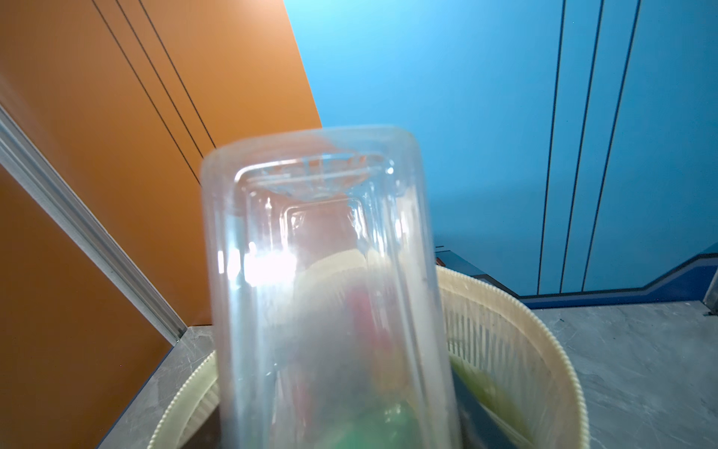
Q: How far do you reckon pixel x=334, y=64 is from pixel x=485, y=238?
[a] 37 centimetres [b] 18 centimetres
A: a
Q: How far do you reckon pixel x=134, y=155 is from pixel x=71, y=215?
[a] 24 centimetres [b] 15 centimetres
A: a
Q: How far do you reckon pixel x=443, y=397 is from pixel x=638, y=349?
[a] 110 centimetres [b] 54 centimetres [c] 222 centimetres [d] 449 centimetres
A: b
Q: which one closer to camera, pixel x=71, y=215 or pixel x=485, y=238?
[a] pixel x=71, y=215 [b] pixel x=485, y=238
A: b
